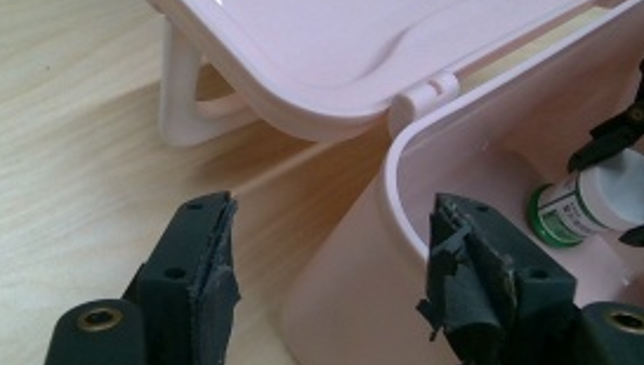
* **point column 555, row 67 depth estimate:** 202 millimetres
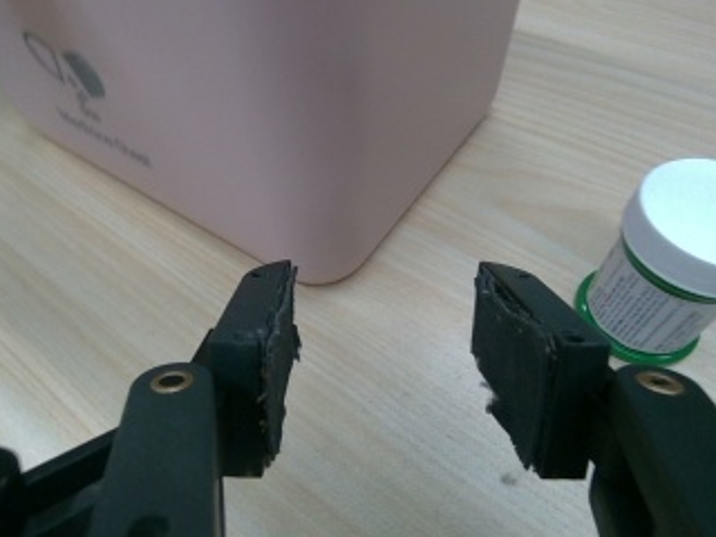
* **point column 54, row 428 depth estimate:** 152 millimetres
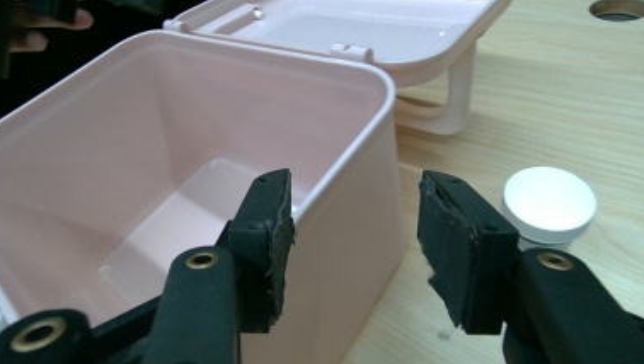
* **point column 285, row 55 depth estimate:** 192 millimetres
